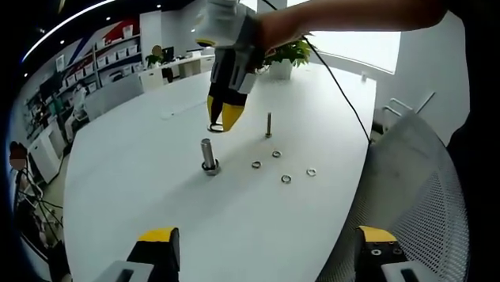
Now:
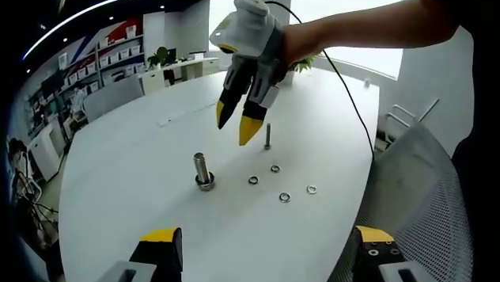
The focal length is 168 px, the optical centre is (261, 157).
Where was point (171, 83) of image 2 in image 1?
[169, 81]
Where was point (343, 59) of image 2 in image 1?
[339, 53]
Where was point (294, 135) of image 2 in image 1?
[293, 125]
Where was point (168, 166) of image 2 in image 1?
[173, 155]
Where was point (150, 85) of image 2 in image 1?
[149, 83]
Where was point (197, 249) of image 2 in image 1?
[204, 229]
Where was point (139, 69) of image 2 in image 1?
[137, 68]
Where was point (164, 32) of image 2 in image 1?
[161, 30]
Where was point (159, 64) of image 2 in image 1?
[157, 63]
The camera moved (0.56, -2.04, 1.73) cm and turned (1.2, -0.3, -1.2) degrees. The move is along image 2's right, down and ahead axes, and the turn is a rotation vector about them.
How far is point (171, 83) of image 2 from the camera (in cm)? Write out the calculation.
Match in image 1: (169, 81)
Lens distortion: too large to triangulate
Estimated depth ≈ 253.9 cm
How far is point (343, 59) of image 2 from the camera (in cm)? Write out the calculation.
Match in image 1: (339, 53)
Lens distortion: too large to triangulate
Estimated depth ≈ 193.1 cm
